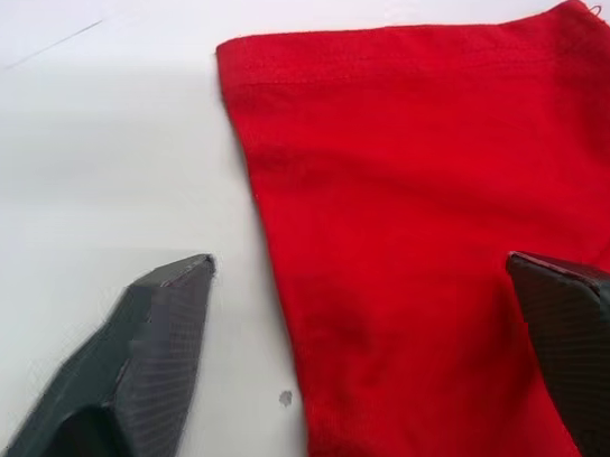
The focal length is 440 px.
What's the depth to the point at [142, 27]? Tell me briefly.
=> The estimated depth of the point at [142, 27] from the camera is 14.5 centimeters.
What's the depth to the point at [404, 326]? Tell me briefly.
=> The estimated depth of the point at [404, 326] from the camera is 9.1 centimeters.
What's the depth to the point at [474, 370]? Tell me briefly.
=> The estimated depth of the point at [474, 370] from the camera is 8.9 centimeters.
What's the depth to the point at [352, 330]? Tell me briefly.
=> The estimated depth of the point at [352, 330] from the camera is 8.9 centimeters.
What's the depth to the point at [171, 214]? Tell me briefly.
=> The estimated depth of the point at [171, 214] from the camera is 11.2 centimeters.
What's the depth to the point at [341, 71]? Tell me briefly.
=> The estimated depth of the point at [341, 71] from the camera is 12.9 centimeters.
